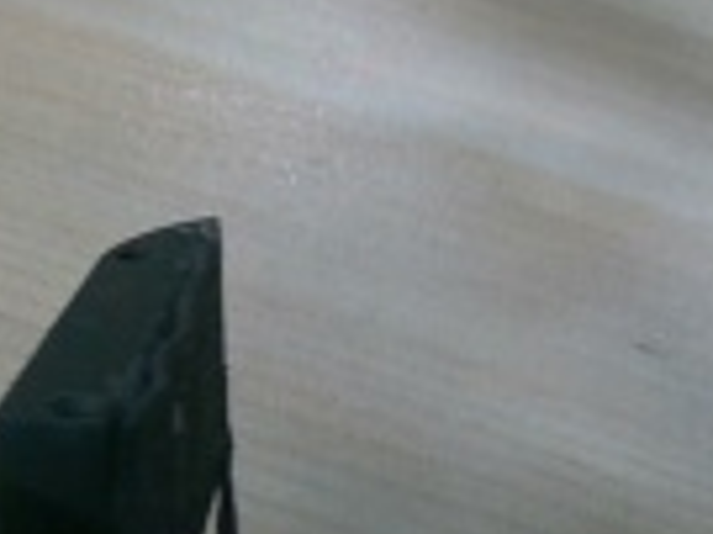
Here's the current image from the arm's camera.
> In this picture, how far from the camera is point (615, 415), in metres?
0.130 m
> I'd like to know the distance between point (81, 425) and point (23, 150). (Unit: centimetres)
8.6 cm
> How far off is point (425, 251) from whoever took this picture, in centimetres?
13.9 cm
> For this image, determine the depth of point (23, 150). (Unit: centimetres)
14.6 cm
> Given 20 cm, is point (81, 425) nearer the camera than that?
yes
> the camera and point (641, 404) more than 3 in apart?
yes
